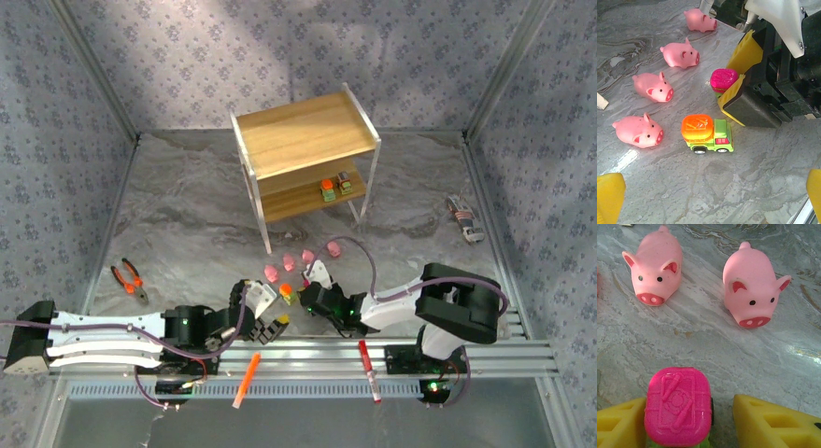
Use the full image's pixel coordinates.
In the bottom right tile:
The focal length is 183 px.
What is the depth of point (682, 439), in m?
0.064
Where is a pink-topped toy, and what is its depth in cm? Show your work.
Pixel: (677, 403)
Edges: (645, 406), (711, 406)
Size in the image = 711 − 645 = 66 px
True size ≈ 2.5 cm
Distance from the camera = focal length × true size / size in the image = 183 × 2.5 / 66 = 6.9 cm
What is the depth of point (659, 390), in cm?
7.1
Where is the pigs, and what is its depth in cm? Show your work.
Pixel: (656, 266)
Edges: (640, 243), (673, 293)
Size in the image = √((673 − 640)² + (293 − 243)²) = 60 px
True size ≈ 3.6 cm
Distance from the camera = focal length × true size / size in the image = 183 × 3.6 / 60 = 11.0 cm
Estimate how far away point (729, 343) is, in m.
0.110
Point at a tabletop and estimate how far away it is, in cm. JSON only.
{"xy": [693, 341], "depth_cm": 11.1}
